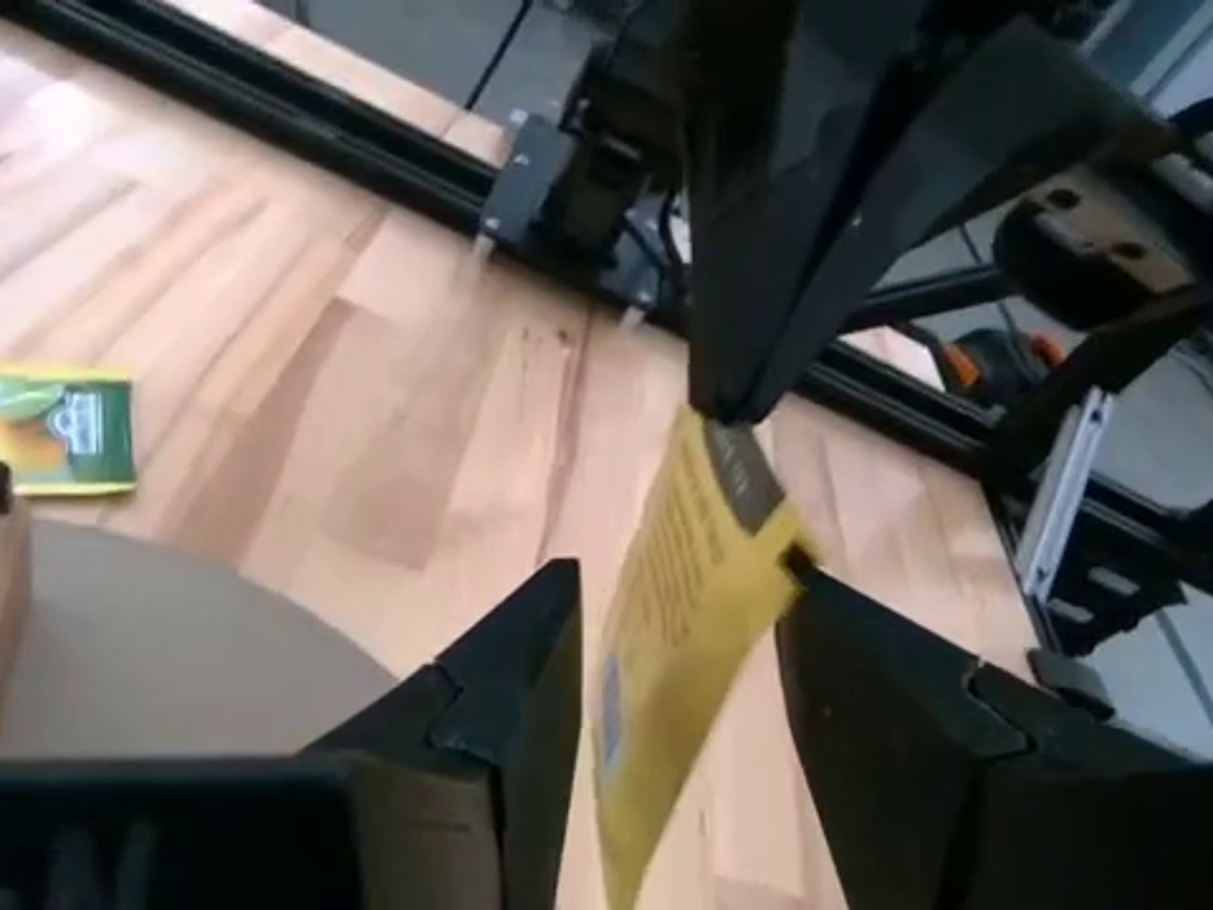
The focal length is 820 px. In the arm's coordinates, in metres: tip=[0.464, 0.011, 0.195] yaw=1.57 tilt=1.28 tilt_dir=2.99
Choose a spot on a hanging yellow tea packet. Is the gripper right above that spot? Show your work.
Hanging yellow tea packet: pixel (683, 607)
Spot straight below the gripper: (644, 655)
Error right in the picture ≈ 0.005 m
Error up in the picture ≈ 0.008 m
Picture right, in the arm's axes = (cos(yaw), sin(yaw)) = (cos(1.57), sin(1.57)) = (0.001, 1.000)
Picture up, in the arm's axes = (-sin(yaw), cos(yaw)) = (-1.000, 0.001)
Move = error right * picture right + error up * picture up = 0.005 * (0.001, 1.000) + 0.008 * (-1.000, 0.001) = (-0.008, 0.005) m
Target = tip + move = (0.464, 0.011) + (-0.008, 0.005) = (0.456, 0.016) m
Distance to move = sqrt((-0.008)^2 + 0.005^2) = 0.009 m
Lined up (within 0.02 m)? 0.009 < 0.02, so yes
